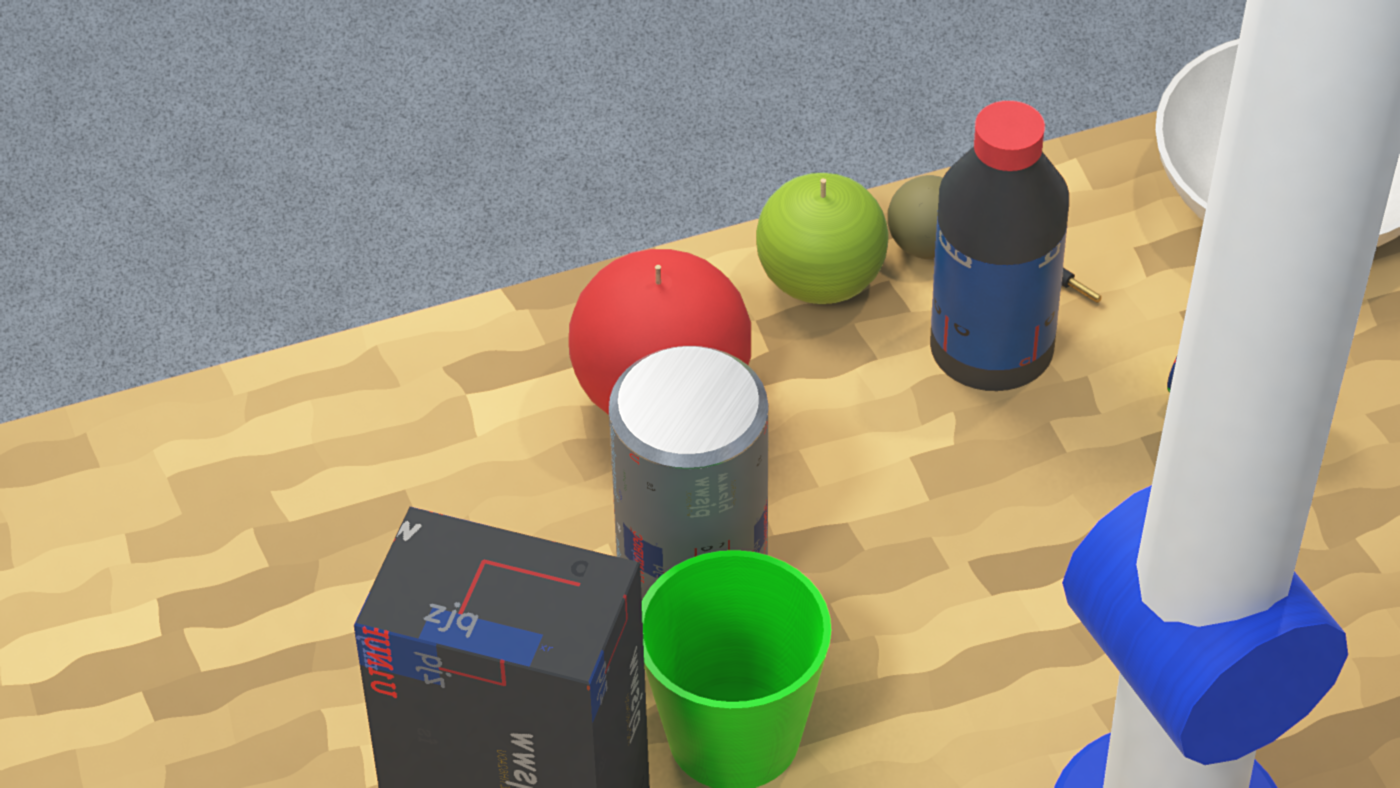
Compute the depth of the can located at x=688, y=459 in camera coordinates.
4 feet
What is the depth value of the spot at x=613, y=270?
5 feet
Depth reading at the bottle located at x=999, y=254?
5 feet
Estimate the distance between the camera and the cup located at x=734, y=655.
5 feet
So how far away from us is the spot at x=784, y=13 in this picture?
10 feet
Which is the more distant of the spot at x=1319, y=502 and the spot at x=166, y=253?
The spot at x=166, y=253
